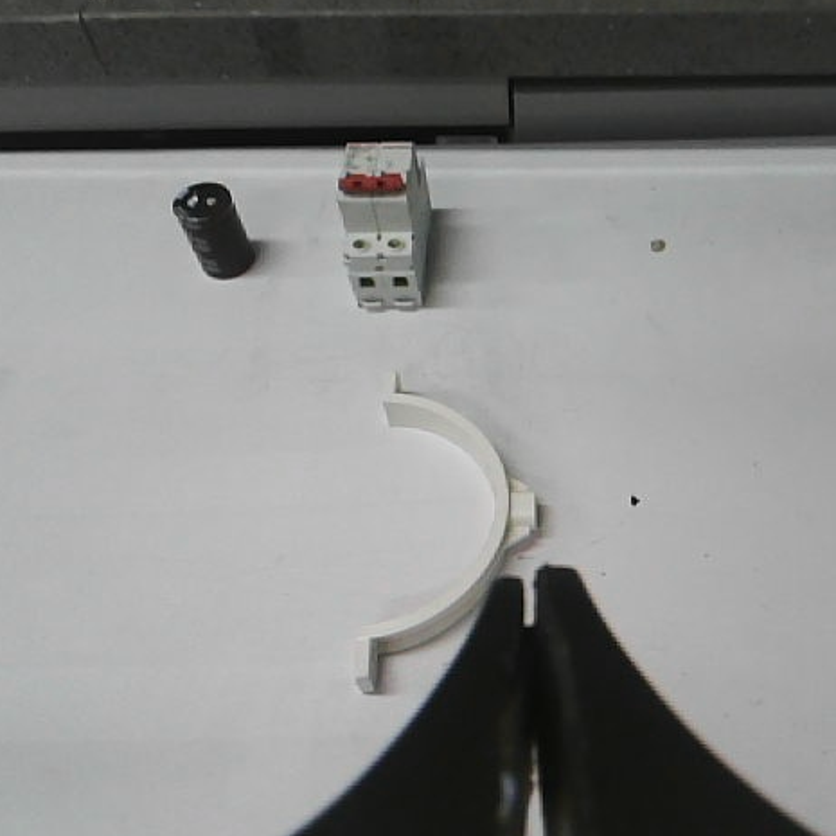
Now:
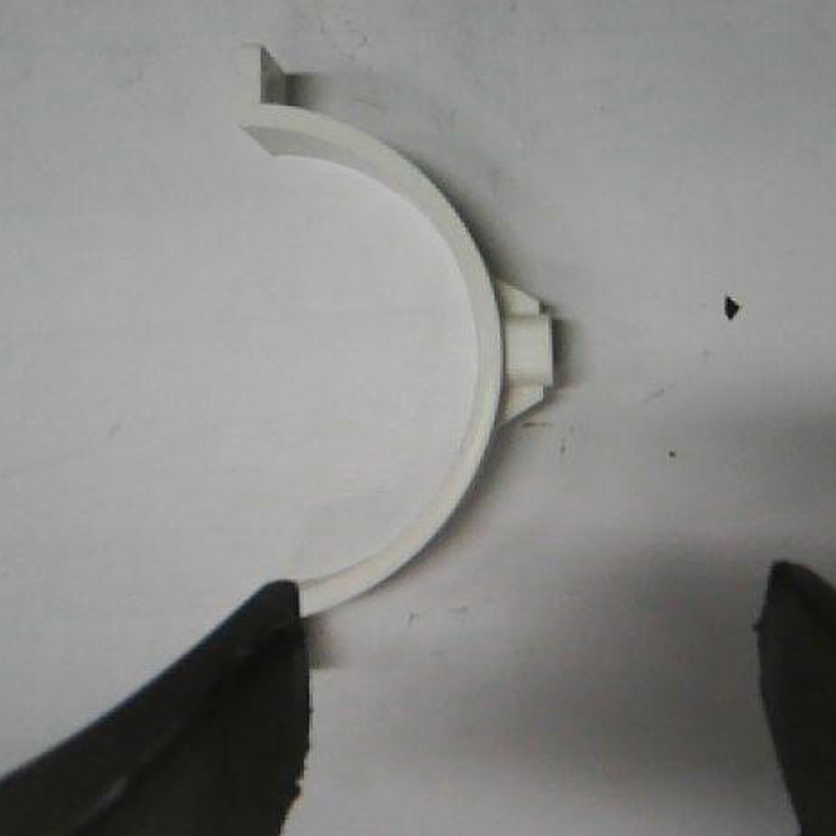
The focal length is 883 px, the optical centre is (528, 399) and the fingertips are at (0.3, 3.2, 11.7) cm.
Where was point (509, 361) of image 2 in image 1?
[512, 511]
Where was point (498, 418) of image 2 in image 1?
[503, 542]
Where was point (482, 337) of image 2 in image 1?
[498, 498]
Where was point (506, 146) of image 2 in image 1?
[514, 425]
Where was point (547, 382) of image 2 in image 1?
[532, 525]
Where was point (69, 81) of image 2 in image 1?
[288, 392]
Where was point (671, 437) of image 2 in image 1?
[602, 565]
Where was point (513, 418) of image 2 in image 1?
[511, 545]
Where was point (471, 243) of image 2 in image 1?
[497, 454]
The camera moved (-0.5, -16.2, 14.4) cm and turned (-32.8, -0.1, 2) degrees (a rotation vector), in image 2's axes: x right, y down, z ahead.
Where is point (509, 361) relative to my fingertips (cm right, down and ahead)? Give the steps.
Same point in image 1: (512, 511)
Lens distortion: small
With the camera's turn undone = (512, 511) rotated by (32.8, 0.1, -2) degrees = (507, -23)
Disparity in y = -23 - 361 = -384 px
Pixels from centre = -23 - 399 = -422 px
Depth = (focal length * move down - pixels from centre * move ahead) / disparity = (883 * (-16.2) - (-422) * 14.4) / (-384) = (-14304.6 - (-6076.8)) / (-384) = -8227.8 / (-384) = 21.4 cm
Right of the camera = (x - centre x) * depth / focal length = (509 - 528) * 21.4 / 883 = -0.5 cm
Down from the camera = (y - centre y) * depth / focal length = (361 - 399) * 21.4 / 883 = -0.9 cm
From the fingertips = (right, down, depth) - fingertips = (-0.5, -0.9, 21.4) - (0.3, 3.2, 11.7) = (-0.8, -4.1, 9.7) cm
Between the fingers? no
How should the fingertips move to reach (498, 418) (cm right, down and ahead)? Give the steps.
Same point in image 1: (503, 542)
Lens distortion: small
With the camera's turn undone = (503, 542) rotated by (32.8, 0.1, -2) degrees = (499, 14)
Disparity in y = 14 - 418 = -404 px
Pixels from centre = 14 - 399 = -385 px
Depth = (focal length * move down - pixels from centre * move ahead) / disparity = (883 * (-16.2) - (-385) * 14.4) / (-404) = (-14304.6 - (-5544)) / (-404) = -8760.6 / (-404) = 21.7 cm
Right of the camera = (x - centre x) * depth / focal length = (498 - 528) * 21.7 / 883 = -0.7 cm
Down from the camera = (y - centre y) * depth / focal length = (418 - 399) * 21.7 / 883 = 0.5 cm
From the fingertips = (right, down, depth) - fingertips = (-0.7, 0.5, 21.7) - (0.3, 3.2, 11.7) = (-1.0, -2.7, 10.0) cm
Between the fingers? no
